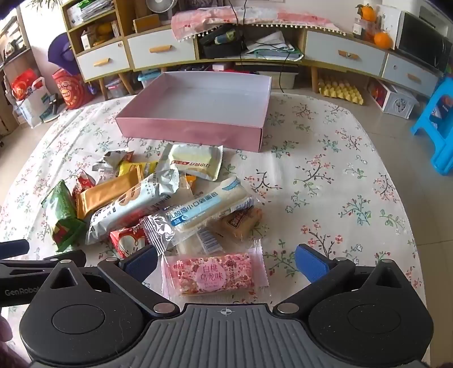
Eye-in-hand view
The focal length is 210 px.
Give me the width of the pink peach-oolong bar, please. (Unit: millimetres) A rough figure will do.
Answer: Close to 32 millimeters.
